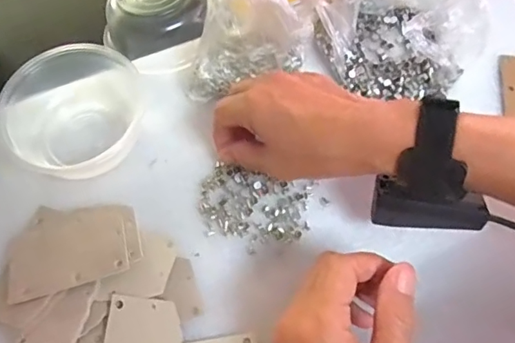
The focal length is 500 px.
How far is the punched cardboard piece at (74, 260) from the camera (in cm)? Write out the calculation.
Edges: (7, 261), (136, 224)
True span ~ 9.6 cm
Apparent span = sqrt((136 - 7)**2 + (261 - 224)**2) = 134 px
Distance from the camera = focal length * true span / apparent span = 500 * 9.6 / 134 = 35.8 cm
